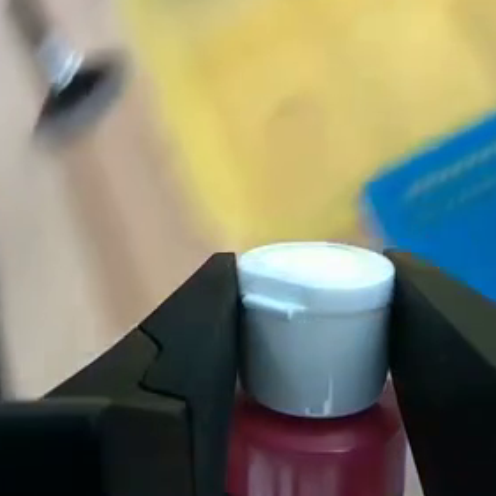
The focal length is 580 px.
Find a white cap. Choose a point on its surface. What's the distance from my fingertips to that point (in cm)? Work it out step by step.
Where the fingertips would meet: at (322, 282), depth ~ 10.9 cm
White cap: at (315, 285), depth ~ 8.8 cm
Forward = object depth - fingertip depth = 8.8 - 10.9 = -2.1 cm
Right of the fingertips ~ -0.3 cm
Down from the fingertips ~ -0.3 cm
Straight-line distance = sqrt(forward**2 + right**2 + down**2) = sqrt((-2.1)**2 + (-0.3)**2 + (-0.3)**2) = 2.1 cm
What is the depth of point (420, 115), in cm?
30.9
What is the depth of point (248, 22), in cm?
37.0
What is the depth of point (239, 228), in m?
0.310
